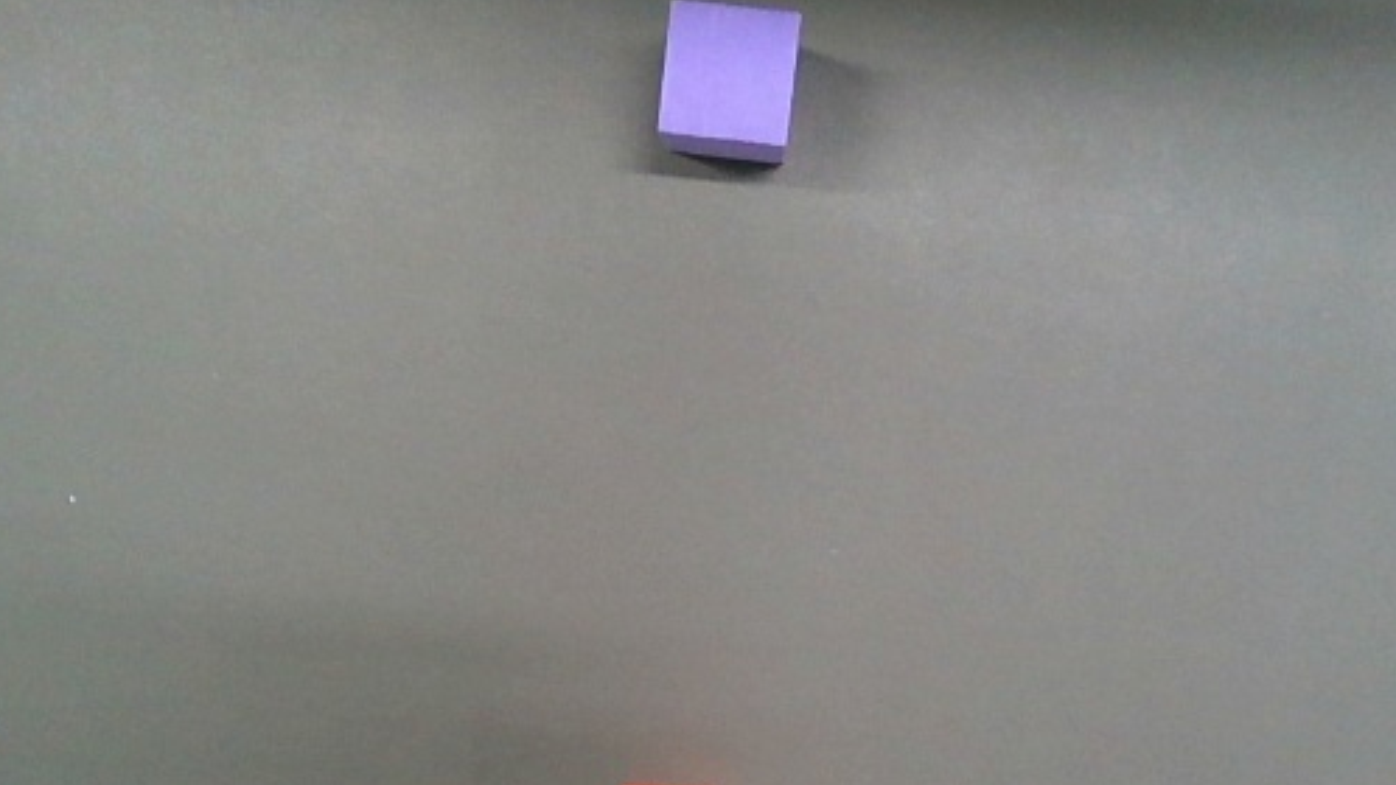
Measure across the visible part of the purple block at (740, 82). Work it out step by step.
Real size ~ 5.9 cm
Edge pixels: (665, 74), (791, 88)
Apparent size = sqrt((791 - 665)**2 + (88 - 74)**2) = 127 px
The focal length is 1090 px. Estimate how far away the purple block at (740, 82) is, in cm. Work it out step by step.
Depth = focal length * real size / apparent size = 1090 * 5.9 / 127 = 50.6 cm
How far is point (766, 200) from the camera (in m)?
0.568
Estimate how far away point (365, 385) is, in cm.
59.3
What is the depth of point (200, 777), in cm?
63.9
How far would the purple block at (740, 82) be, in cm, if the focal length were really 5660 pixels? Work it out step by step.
Depth = focal length * real size / apparent size = 5660 * 5.9 / 127 = 262.9 cm
